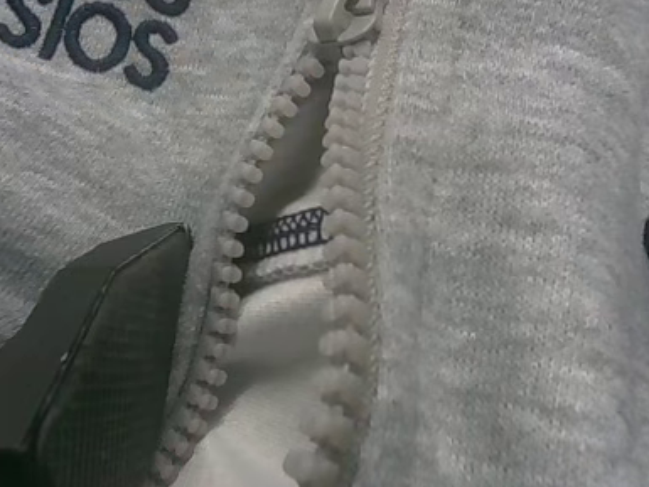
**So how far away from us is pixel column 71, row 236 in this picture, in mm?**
Approximately 96 mm.

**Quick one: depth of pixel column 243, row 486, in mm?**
Approximately 79 mm.

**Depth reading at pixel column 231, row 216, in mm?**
Approximately 96 mm.

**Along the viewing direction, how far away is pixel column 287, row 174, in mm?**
Approximately 98 mm.

